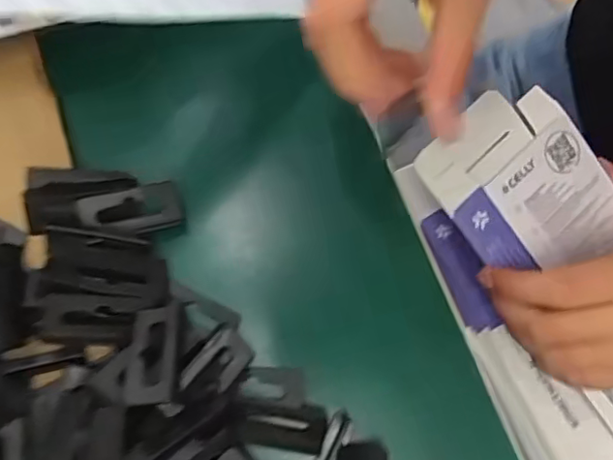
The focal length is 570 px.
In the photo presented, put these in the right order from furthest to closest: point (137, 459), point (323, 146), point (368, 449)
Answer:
point (323, 146), point (368, 449), point (137, 459)

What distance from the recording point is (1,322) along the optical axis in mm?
246

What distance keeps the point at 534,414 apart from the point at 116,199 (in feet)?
0.986

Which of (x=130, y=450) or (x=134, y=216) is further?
(x=134, y=216)

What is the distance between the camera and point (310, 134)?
34.8 centimetres

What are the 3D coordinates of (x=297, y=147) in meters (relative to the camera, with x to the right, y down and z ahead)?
(-0.006, -0.051, 0.352)

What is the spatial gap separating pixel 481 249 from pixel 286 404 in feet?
0.451

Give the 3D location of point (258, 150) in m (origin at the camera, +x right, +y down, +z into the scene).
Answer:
(-0.030, -0.048, 0.346)

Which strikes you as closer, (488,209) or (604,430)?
(488,209)

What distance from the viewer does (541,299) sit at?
296 mm

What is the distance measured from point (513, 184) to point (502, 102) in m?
0.047

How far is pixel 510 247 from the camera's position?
1.042ft

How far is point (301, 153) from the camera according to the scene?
0.355m

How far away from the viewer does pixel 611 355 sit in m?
0.302

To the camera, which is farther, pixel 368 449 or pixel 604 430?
pixel 604 430

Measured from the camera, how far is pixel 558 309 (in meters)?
0.296

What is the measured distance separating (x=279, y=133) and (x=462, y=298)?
0.175 metres

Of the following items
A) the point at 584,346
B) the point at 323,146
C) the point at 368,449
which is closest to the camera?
the point at 368,449

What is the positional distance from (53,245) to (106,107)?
0.082 metres

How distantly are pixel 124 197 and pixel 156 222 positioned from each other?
0.020 metres

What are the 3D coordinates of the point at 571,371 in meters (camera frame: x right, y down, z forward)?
(0.146, 0.078, 0.316)

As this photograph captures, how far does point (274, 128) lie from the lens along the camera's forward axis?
1.115 ft

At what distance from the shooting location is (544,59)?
1.574 ft
